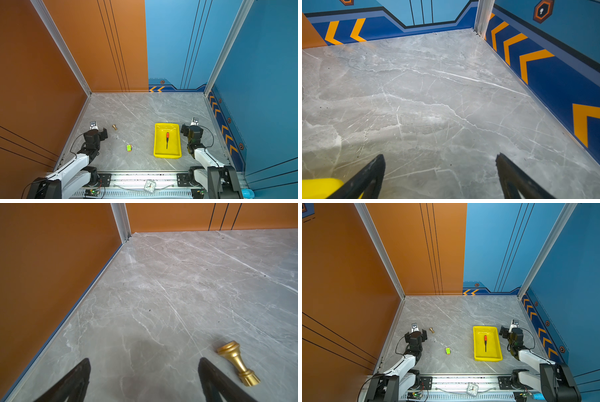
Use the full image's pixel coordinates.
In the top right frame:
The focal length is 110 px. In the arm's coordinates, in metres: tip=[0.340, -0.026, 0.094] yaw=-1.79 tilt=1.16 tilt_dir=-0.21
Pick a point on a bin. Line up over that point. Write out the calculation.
Bin: at (309, 187)
Going straight down, the gripper lands at: (440, 174)
Gap right in the image ≈ -0.107 m
Gap up in the image ≈ -0.017 m
Image right, in the arm's axes = (cos(yaw), sin(yaw)) = (cos(-1.79), sin(-1.79)) = (-0.217, -0.976)
Image up, in the arm's axes = (-sin(yaw), cos(yaw)) = (0.976, -0.217)
Move = gap right × image right + gap up × image up = -0.107 × (-0.217, -0.976) + (-0.017) × (0.976, -0.217) = (0.007, 0.108) m
Goal = tip + move = (0.340, -0.026) + (0.007, 0.108) = (0.347, 0.082) m
Length of the move = √(0.007² + 0.108²) = 0.108 m
Lined up before moving (within 0.02 m)? 0.108 ≥ 0.02, so no
